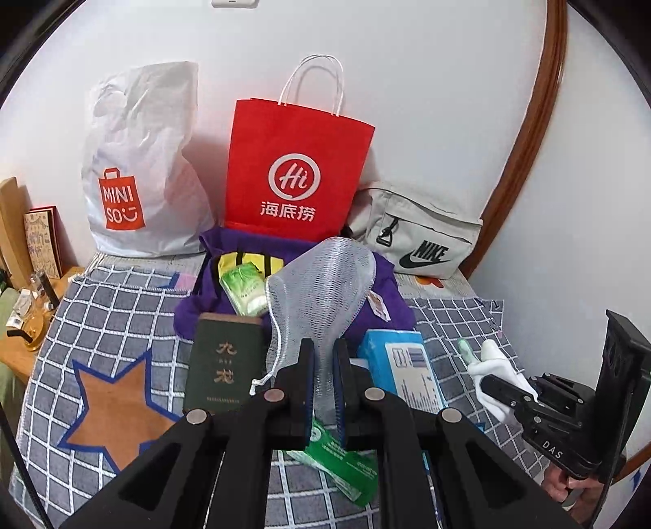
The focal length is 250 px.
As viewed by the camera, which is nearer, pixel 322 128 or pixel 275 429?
pixel 275 429

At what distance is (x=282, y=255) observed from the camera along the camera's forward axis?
1.510 ft

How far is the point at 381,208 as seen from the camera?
47.3cm

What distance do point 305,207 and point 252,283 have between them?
0.173 meters

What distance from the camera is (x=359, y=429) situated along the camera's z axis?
6.4cm

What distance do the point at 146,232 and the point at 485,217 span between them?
857mm

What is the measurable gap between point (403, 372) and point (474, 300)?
39.7 cm

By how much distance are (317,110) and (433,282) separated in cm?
45.3

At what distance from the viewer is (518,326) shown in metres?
0.538

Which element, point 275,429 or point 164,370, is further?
point 164,370

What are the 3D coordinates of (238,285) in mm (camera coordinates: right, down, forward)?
(-116, 3, 337)

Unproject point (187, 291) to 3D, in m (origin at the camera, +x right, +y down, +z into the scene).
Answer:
(-0.209, 0.013, 0.350)

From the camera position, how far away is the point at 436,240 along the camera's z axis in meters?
0.500

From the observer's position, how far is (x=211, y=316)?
0.265 m

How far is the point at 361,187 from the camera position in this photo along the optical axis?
0.483m

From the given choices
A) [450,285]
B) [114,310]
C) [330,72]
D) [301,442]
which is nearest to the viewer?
[301,442]

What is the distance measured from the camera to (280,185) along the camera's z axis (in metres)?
0.392
